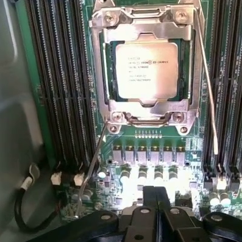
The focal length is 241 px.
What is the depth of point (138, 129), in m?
0.196
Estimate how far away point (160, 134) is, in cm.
19.5
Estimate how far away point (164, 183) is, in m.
0.213
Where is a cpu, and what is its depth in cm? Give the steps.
Position in the image: (145, 69)
Opposite edges: (115, 72), (178, 72)
Size in the image = 178 − 115 = 63 px
Actual size ≈ 4.4 cm
Depth = focal length × actual size / size in the image = 241 × 4.4 / 63 = 16.8 cm
